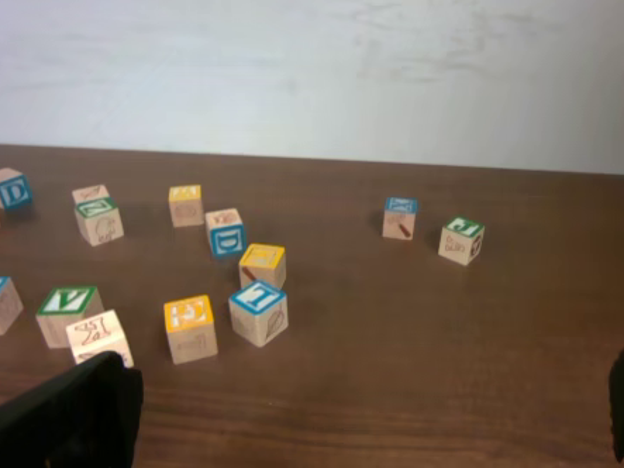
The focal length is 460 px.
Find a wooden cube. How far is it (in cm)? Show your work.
Position in the image: (189, 312)
Opposite edges: (184, 299), (196, 358)
Apparent span = sqrt((196 - 184)**2 + (358 - 299)**2) = 60 px
Actual span ~ 4.1 cm
Depth = focal length * actual span / apparent span = 460 * 4.1 / 60 = 31.4 cm
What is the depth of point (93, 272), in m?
0.397
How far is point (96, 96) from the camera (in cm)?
60.7
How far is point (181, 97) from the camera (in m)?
0.606
